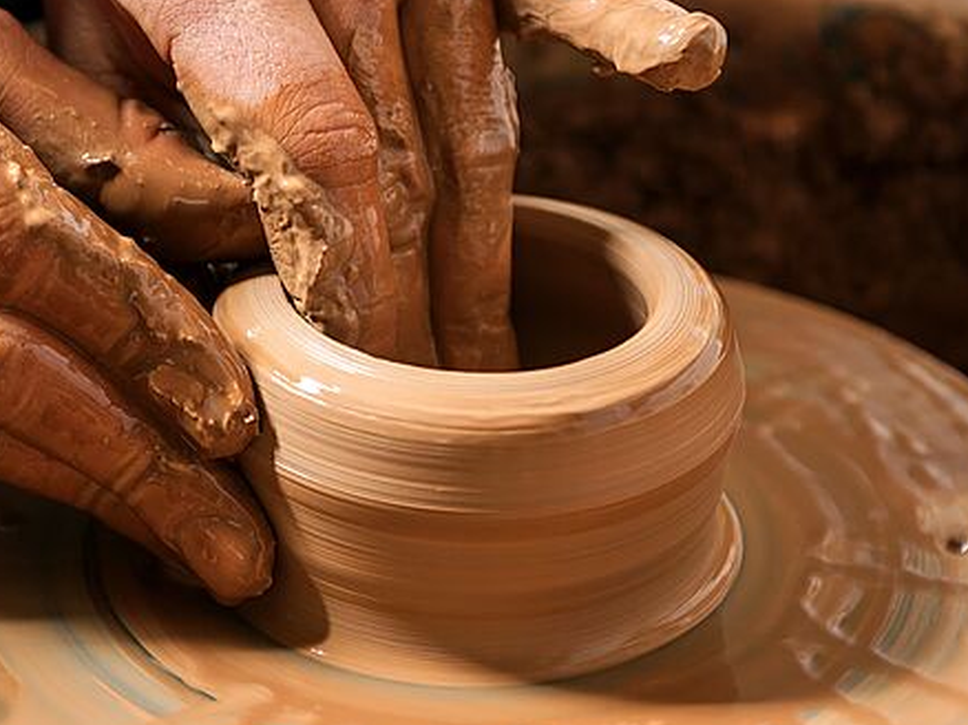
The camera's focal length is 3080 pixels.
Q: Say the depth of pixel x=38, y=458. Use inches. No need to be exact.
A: About 25 inches
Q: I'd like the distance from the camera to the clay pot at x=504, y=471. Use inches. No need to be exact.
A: About 23 inches
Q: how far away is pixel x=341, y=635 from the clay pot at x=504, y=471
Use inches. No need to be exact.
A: About 2 inches
